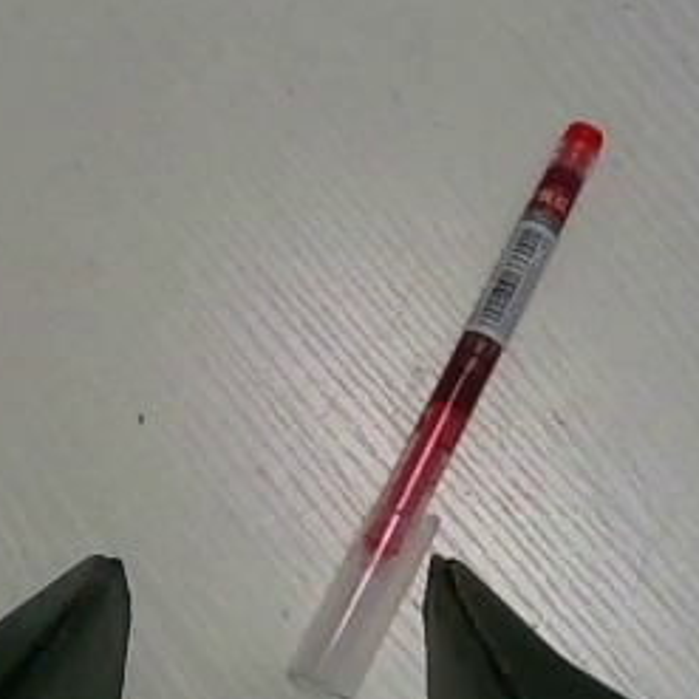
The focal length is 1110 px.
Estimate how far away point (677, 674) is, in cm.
23.5
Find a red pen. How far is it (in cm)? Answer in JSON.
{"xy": [391, 544], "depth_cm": 23.7}
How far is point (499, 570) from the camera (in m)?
0.241
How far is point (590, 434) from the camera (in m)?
0.247
